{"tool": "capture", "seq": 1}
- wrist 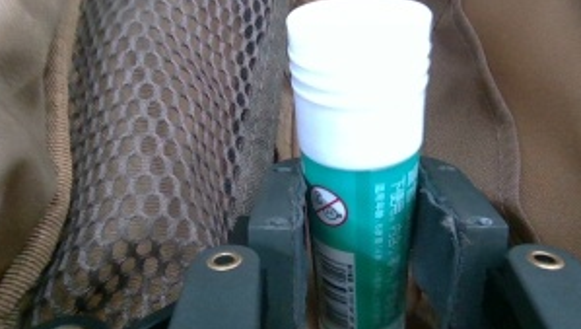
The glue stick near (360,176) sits eight centimetres from the camera.
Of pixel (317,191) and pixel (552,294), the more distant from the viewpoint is pixel (317,191).
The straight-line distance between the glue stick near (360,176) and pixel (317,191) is one centimetre.
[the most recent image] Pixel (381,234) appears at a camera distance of nine centimetres.
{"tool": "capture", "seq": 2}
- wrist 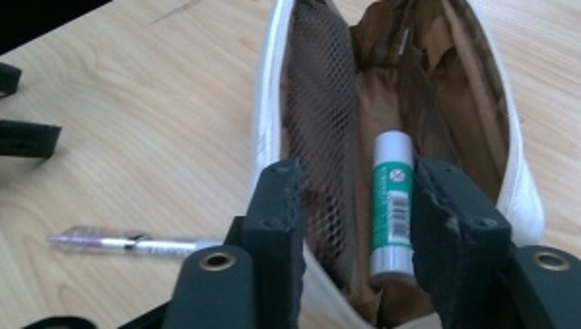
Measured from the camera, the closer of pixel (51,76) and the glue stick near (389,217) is the glue stick near (389,217).
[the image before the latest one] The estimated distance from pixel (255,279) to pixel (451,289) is four centimetres.
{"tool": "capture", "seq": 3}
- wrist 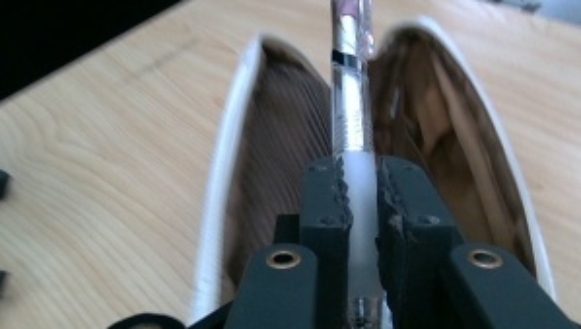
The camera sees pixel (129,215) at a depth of twenty-eight centimetres.
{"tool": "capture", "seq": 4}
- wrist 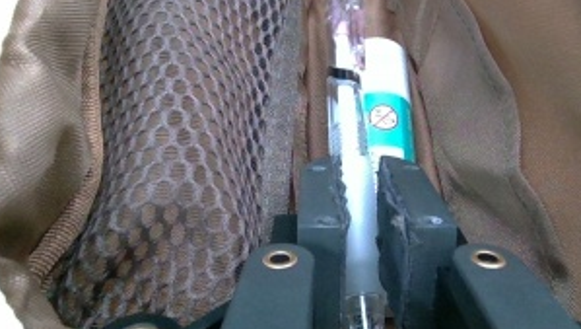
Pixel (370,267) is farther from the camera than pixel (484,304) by three centimetres.
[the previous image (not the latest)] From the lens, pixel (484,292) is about six centimetres away.
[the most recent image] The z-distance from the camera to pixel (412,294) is seven centimetres.
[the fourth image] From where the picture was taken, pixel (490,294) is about six centimetres away.
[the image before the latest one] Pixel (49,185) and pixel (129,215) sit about eight centimetres from each other.
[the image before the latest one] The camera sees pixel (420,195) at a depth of eight centimetres.
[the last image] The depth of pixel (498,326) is five centimetres.
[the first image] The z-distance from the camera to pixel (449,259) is eight centimetres.
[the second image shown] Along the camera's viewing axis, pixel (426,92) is twenty-four centimetres out.
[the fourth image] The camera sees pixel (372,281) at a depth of eight centimetres.
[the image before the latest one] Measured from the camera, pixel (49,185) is thirty-two centimetres away.
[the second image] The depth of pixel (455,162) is twenty centimetres.
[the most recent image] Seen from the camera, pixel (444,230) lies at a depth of seven centimetres.
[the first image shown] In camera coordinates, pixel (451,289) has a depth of eight centimetres.
